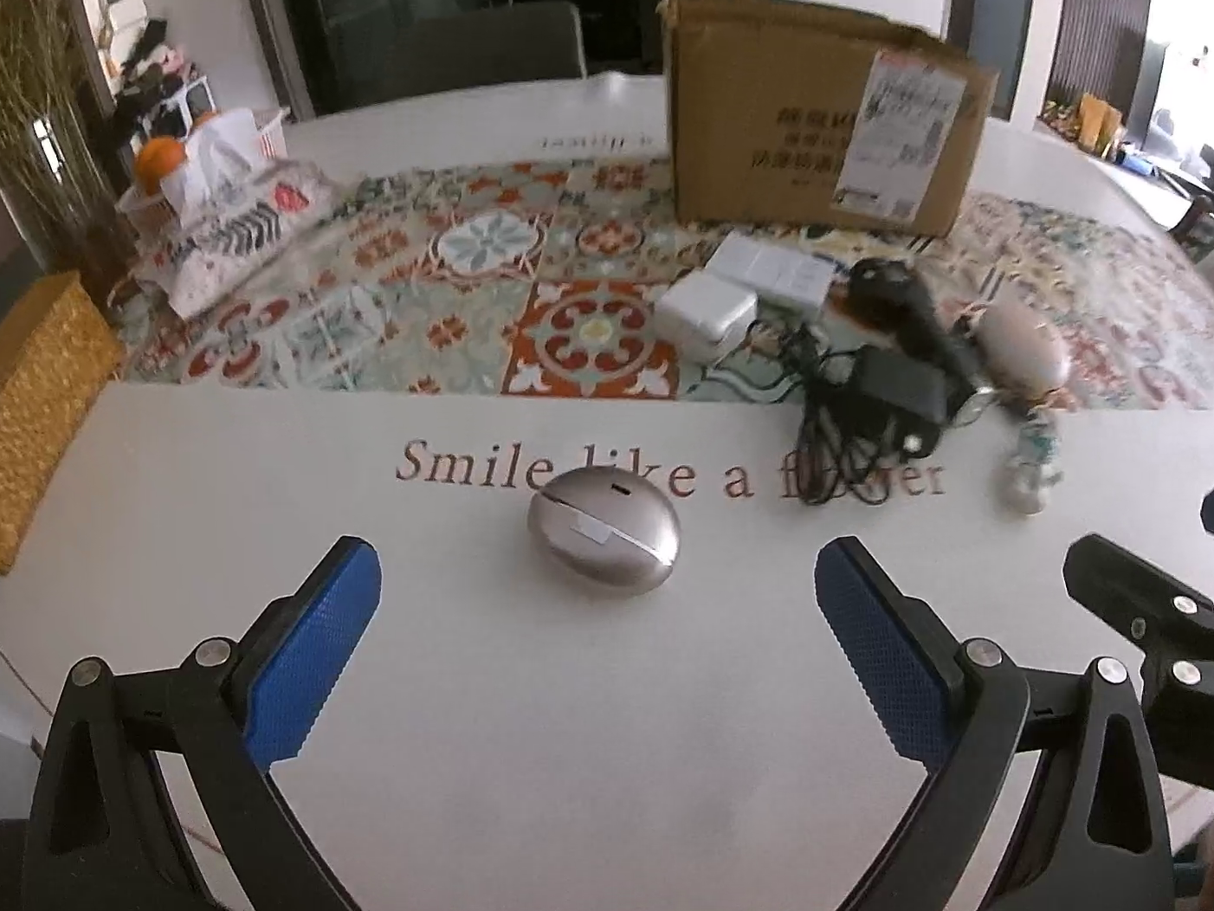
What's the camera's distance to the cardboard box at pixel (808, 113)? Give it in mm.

About 291 millimeters

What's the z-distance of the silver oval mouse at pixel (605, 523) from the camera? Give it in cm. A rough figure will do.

About 20 centimeters

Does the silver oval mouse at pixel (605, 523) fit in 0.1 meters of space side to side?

Yes

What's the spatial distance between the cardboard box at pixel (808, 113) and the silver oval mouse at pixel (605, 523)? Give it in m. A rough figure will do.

About 0.28 meters

